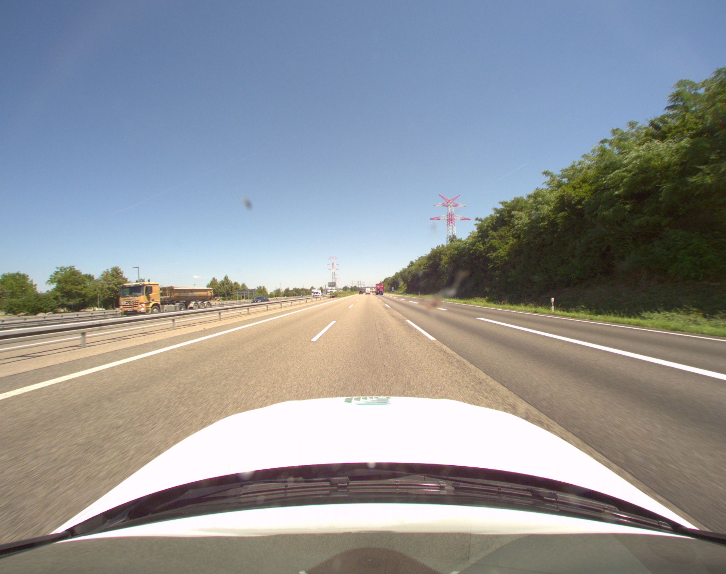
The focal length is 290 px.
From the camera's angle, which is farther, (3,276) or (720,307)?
(3,276)

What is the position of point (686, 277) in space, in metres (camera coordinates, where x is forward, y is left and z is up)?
(13.65, -15.45, 0.44)

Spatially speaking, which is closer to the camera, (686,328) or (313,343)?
(313,343)

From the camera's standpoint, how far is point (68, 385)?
16.4ft

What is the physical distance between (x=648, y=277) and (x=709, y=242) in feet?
10.3

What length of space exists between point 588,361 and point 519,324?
6.31 metres

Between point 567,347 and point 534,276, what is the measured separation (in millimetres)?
18574

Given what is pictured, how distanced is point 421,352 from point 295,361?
10.0 feet

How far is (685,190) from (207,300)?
42930 mm

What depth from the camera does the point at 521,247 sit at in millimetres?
28323

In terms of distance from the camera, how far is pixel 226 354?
7215 mm

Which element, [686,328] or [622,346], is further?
[686,328]

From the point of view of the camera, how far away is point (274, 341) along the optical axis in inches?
357

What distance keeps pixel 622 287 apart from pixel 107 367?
2319 cm

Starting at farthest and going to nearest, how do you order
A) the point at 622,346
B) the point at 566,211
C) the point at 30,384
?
1. the point at 566,211
2. the point at 622,346
3. the point at 30,384

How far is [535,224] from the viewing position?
957 inches

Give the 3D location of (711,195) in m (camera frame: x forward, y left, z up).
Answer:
(12.82, -15.63, 4.05)

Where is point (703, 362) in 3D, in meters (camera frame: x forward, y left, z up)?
(5.56, -6.63, -1.44)

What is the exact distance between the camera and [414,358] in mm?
6587

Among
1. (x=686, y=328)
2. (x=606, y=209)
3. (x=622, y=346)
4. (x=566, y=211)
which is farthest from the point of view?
(x=566, y=211)

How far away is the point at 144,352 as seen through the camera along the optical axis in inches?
311

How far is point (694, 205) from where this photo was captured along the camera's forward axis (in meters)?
13.0

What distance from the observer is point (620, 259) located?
56.5 feet
